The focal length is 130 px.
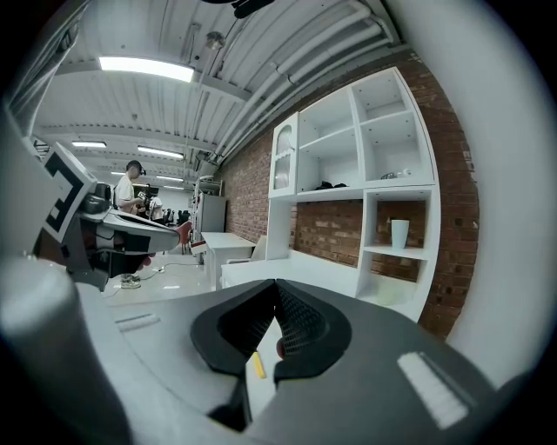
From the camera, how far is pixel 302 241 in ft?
3.828

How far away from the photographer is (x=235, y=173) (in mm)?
2662

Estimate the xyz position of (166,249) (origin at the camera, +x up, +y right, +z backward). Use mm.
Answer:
(-41, -151, -143)

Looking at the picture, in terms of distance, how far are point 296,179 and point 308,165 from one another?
6.83 inches

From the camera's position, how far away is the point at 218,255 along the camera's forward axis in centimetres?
136.8

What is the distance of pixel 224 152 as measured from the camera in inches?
103.71

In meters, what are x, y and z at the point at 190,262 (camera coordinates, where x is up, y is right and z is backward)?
(-0.980, -1.984, -2.538)

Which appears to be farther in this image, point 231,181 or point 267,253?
point 231,181

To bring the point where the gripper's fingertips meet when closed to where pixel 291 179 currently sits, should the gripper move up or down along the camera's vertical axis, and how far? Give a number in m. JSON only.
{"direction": "up", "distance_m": 0.309}

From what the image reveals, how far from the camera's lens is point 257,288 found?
8.8 cm

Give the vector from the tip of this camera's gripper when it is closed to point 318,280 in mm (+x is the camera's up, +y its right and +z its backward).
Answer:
(-318, 243, -619)

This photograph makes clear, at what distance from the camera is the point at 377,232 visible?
69.5cm

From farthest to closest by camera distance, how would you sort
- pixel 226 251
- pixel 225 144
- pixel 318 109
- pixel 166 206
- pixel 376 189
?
pixel 166 206, pixel 225 144, pixel 226 251, pixel 318 109, pixel 376 189

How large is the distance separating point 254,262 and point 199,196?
248.7 cm

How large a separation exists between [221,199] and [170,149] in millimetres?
2381

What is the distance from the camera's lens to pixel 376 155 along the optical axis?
0.633 meters

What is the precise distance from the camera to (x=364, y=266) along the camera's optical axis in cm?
52.0

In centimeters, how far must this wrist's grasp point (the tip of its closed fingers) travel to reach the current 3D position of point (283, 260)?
103.1

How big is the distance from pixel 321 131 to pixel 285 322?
1234 mm

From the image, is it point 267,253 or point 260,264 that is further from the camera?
point 267,253

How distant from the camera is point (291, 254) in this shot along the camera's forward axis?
1141 millimetres

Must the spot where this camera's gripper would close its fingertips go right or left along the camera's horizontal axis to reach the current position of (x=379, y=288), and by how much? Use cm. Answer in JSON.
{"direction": "right", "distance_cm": 54.5}

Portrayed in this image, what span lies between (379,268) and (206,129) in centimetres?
353.4

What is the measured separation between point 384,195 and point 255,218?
5.222ft

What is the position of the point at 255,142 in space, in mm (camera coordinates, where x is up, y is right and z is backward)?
(1313, -399, -2050)

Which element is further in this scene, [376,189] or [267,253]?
[267,253]

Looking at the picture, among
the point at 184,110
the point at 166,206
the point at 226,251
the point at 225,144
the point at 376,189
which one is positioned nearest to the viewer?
the point at 376,189
